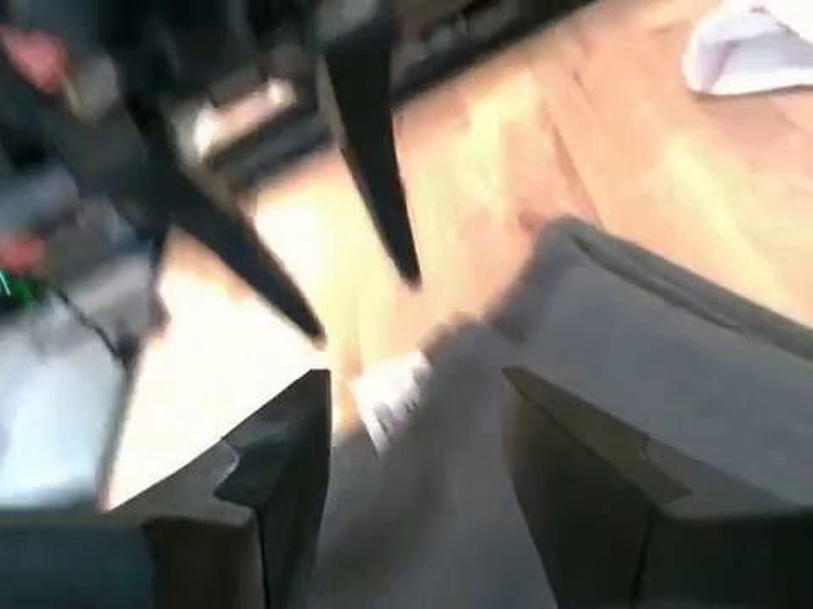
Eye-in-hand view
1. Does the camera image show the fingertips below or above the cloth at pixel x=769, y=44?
In the camera image, the fingertips are below the cloth at pixel x=769, y=44.
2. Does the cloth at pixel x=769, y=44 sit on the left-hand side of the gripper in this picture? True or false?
false
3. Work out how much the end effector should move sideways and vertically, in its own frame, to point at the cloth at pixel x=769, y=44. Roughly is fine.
It's 0.18 m right and 0.08 m up in the gripper's frame.
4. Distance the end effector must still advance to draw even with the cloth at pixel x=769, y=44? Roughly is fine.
I'd say 0.19 m.
